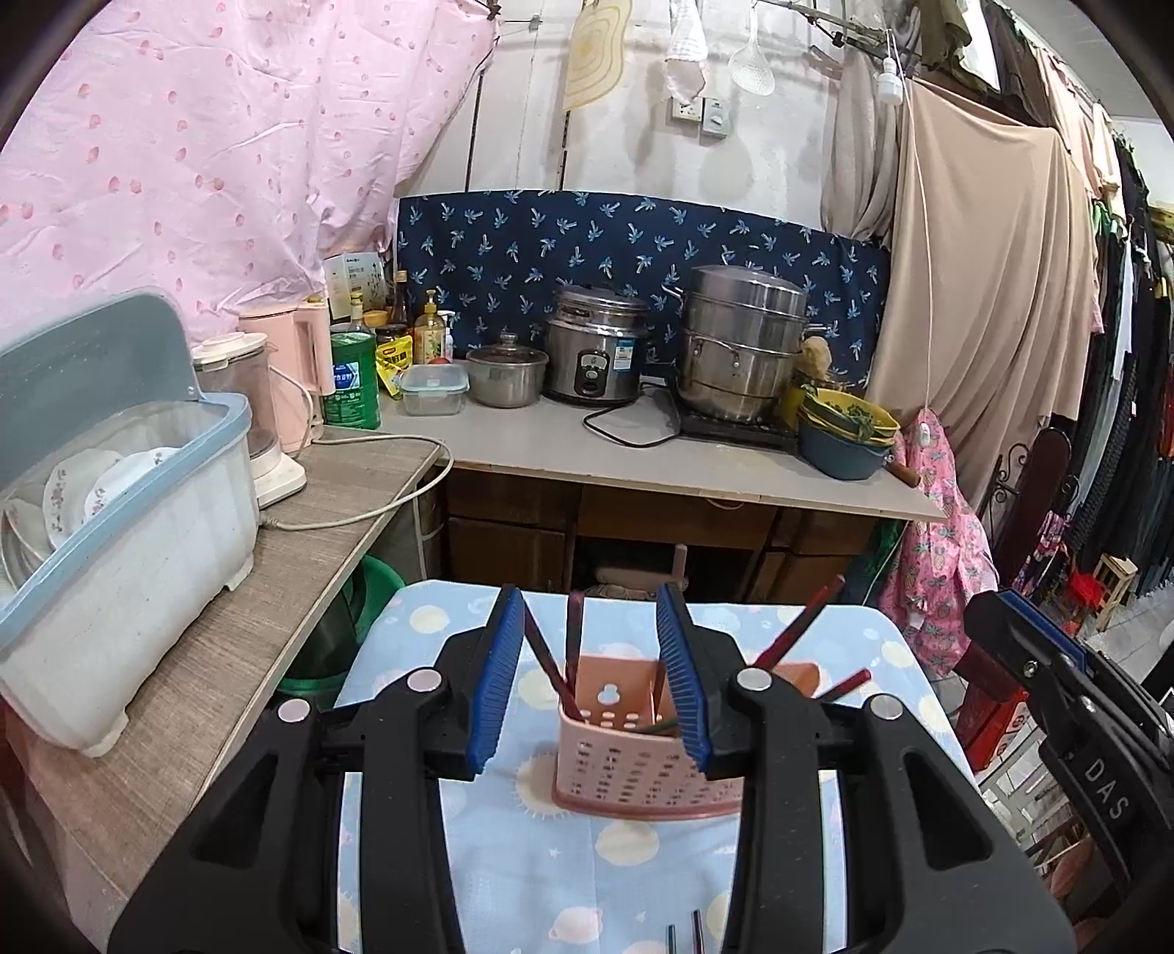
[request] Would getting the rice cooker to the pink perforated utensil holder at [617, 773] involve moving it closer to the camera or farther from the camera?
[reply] Closer
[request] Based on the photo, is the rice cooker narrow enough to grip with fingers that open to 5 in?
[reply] No
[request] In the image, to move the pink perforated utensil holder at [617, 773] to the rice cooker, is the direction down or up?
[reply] Up
